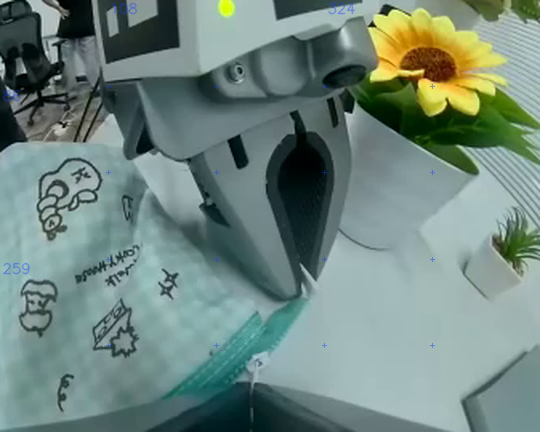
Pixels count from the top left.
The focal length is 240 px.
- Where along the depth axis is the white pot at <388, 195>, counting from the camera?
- about 6.4 inches
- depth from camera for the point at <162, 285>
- about 4.1 inches
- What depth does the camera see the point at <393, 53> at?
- about 5.5 inches
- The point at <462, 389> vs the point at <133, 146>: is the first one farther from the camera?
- yep
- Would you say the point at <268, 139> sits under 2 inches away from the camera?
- nope
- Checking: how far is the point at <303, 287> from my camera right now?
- about 5.5 inches
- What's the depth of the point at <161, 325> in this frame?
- about 3.6 inches
